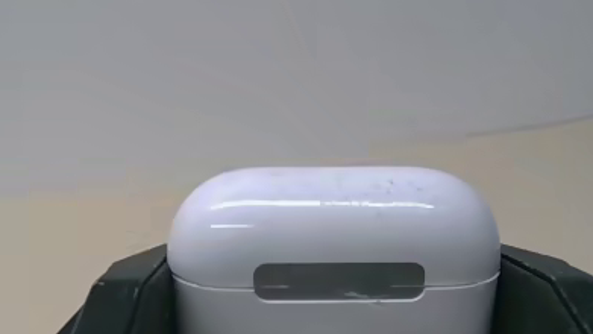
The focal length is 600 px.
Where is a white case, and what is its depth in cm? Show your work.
Position in the image: (334, 284)
Edge pixels: (178, 300), (492, 300)
Size in the image = 492 - 178 = 314 px
Actual size ≈ 4.6 cm
Distance from the camera = focal length × actual size / size in the image = 600 × 4.6 / 314 = 8.8 cm
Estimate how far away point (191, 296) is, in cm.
8.6
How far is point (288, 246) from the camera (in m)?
0.083
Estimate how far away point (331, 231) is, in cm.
8.3
